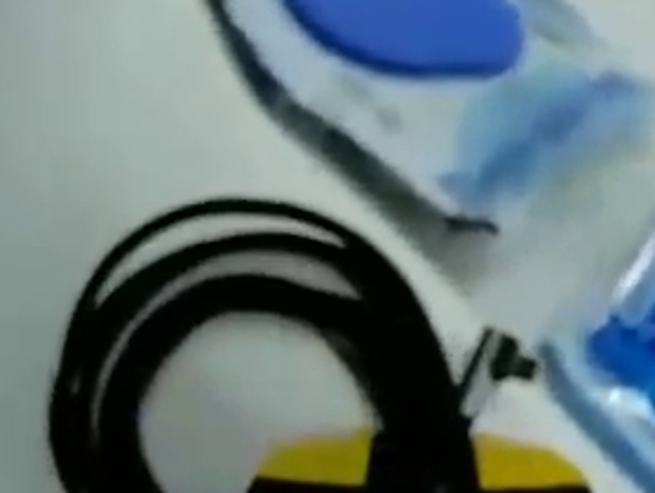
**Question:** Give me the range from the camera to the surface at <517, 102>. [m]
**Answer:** 0.153 m.

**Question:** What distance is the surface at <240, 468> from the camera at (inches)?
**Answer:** 4.9 in.

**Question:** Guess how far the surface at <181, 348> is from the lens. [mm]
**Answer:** 137 mm.

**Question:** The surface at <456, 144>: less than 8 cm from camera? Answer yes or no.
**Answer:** No.

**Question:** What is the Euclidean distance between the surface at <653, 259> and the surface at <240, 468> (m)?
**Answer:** 0.122 m.

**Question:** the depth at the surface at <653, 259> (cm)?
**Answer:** 10.8 cm.

